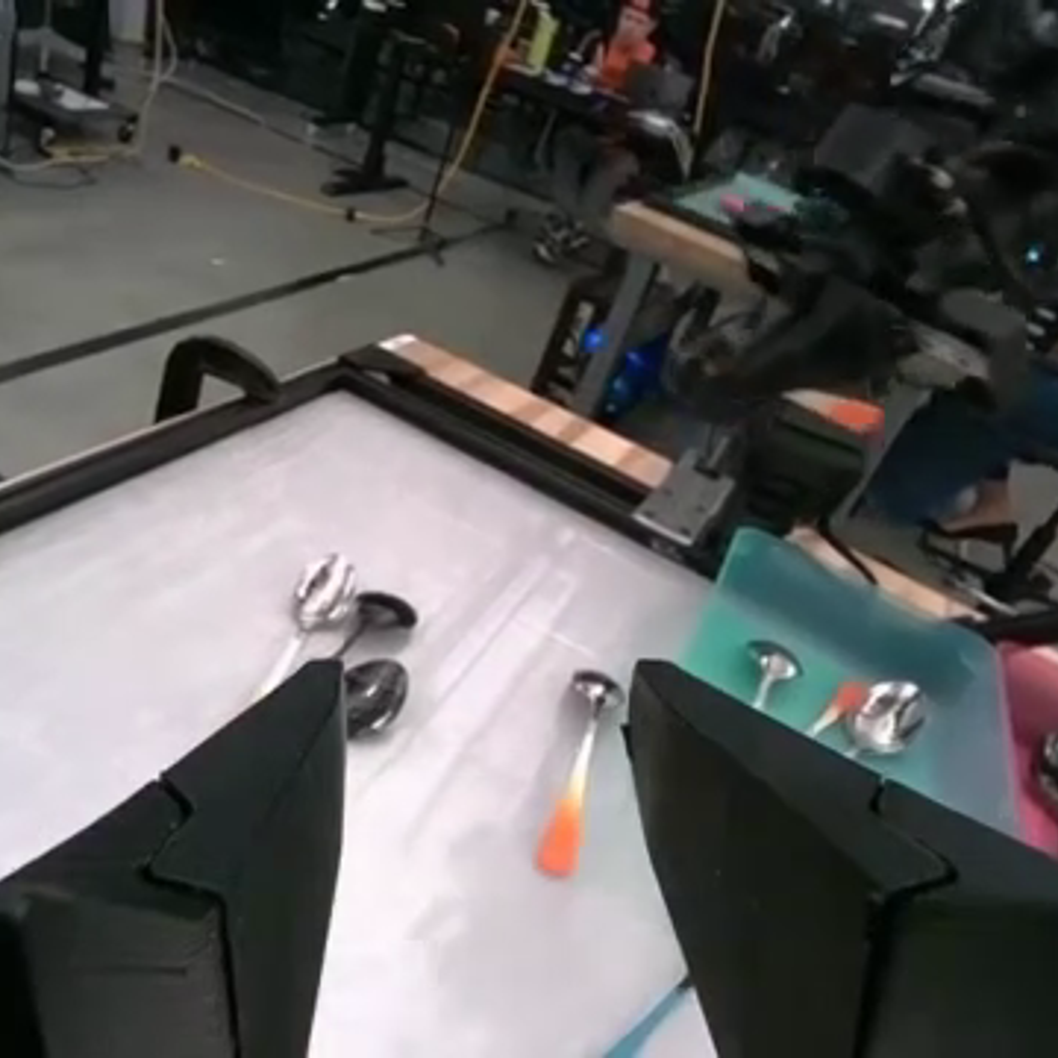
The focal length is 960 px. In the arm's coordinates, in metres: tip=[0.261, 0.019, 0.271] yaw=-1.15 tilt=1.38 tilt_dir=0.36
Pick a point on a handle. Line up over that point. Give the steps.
Handle: at (556, 856)
Spot straight below the gripper: below the picture
Offset right in the picture ≈ 0.151 m
Offset up in the picture ≈ 0.226 m
Picture right, in the arm's axes = (cos(yaw), sin(yaw)) = (cos(-1.15), sin(-1.15)) = (0.408, -0.913)
Picture up, in the arm's axes = (-sin(yaw), cos(yaw)) = (0.913, 0.408)
Move = offset right * picture right + offset up * picture up = 0.151 * (0.408, -0.913) + 0.226 * (0.913, 0.408) = (0.268, -0.046) m
New position = tip + move = (0.261, 0.019) + (0.268, -0.046) = (0.529, -0.027) m
Length of the move = sqrt(0.268^2 + (-0.046)^2) = 0.272 m
Lined up before moving (within 0.02 m)? 0.272 >= 0.02, so no
